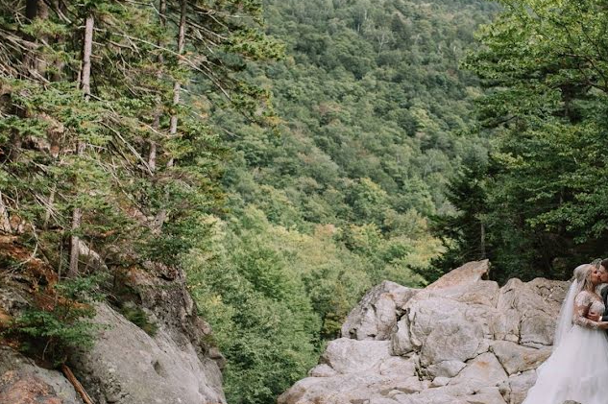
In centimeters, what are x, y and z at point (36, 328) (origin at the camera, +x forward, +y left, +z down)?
(1035, 409, 195)

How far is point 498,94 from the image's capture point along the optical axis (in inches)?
833

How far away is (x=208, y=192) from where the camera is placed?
1669cm

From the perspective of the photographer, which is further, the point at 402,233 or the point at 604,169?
the point at 402,233

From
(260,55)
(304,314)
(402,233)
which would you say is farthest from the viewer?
(402,233)

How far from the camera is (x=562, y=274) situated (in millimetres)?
24347

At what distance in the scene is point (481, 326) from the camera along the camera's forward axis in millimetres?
22203

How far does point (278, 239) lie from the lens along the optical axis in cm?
5607

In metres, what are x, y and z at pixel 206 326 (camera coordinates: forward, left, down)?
(19.72, 2.89, 3.70)

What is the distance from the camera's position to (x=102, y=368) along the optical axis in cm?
1165

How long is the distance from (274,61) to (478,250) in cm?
1622

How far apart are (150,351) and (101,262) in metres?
2.60

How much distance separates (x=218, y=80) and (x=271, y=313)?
10.8 metres

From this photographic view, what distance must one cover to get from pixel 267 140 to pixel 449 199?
47.0 m

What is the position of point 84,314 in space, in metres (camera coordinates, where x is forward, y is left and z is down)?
(11.00, 3.60, 1.84)

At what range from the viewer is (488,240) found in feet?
100

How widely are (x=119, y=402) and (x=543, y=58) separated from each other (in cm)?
1466

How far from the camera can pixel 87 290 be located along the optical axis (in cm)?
1109

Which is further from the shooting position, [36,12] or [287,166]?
[287,166]

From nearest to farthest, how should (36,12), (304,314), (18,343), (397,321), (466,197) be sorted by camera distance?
1. (18,343)
2. (36,12)
3. (397,321)
4. (466,197)
5. (304,314)

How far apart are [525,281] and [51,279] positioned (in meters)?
19.9

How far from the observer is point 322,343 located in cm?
3622

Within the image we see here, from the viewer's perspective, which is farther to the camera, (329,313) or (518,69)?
(329,313)
